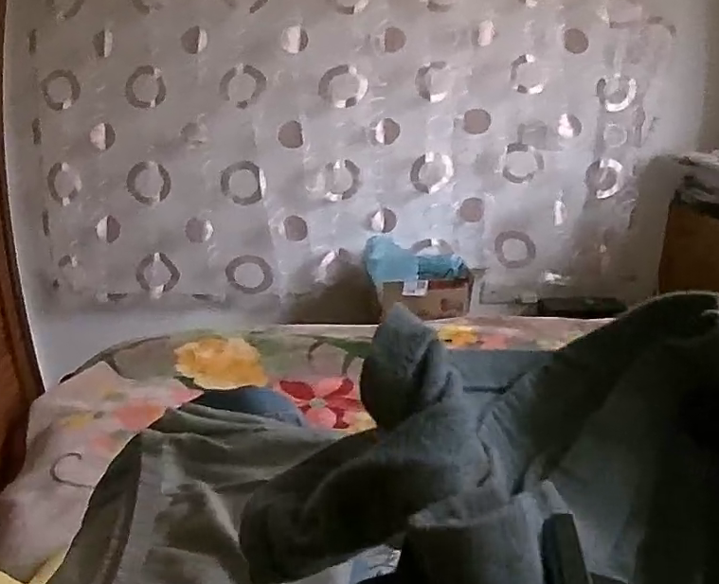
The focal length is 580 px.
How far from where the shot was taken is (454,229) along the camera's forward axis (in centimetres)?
205.9

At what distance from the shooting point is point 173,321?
204.6 centimetres

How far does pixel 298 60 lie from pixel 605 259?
4.419 ft

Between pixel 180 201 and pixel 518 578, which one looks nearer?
pixel 518 578

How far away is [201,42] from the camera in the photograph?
1.755 metres

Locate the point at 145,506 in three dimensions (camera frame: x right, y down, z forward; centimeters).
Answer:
(-10.8, 9.7, 25.9)

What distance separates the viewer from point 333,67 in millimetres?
1837

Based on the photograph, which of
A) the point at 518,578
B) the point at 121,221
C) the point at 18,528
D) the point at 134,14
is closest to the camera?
the point at 518,578

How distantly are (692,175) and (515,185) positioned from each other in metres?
0.723

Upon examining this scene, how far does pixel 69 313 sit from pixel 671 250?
2311 mm

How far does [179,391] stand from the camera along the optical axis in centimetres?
107.6

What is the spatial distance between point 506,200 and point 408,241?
0.377 m

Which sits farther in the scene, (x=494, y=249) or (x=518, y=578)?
(x=494, y=249)

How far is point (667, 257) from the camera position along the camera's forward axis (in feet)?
6.971

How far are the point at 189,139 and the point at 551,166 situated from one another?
4.104 ft

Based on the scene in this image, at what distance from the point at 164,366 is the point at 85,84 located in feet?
3.785

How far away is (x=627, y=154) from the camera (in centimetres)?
200.6

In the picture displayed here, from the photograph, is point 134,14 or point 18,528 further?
point 134,14

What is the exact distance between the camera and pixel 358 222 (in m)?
2.019

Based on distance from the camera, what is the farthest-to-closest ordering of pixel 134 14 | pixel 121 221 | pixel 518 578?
1. pixel 121 221
2. pixel 134 14
3. pixel 518 578

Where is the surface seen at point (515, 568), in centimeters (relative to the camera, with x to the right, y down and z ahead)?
(2.4, 4.5, 8.5)

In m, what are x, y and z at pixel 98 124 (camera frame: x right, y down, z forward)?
(-0.894, -0.583, 1.792)

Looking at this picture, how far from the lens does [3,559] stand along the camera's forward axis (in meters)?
0.635
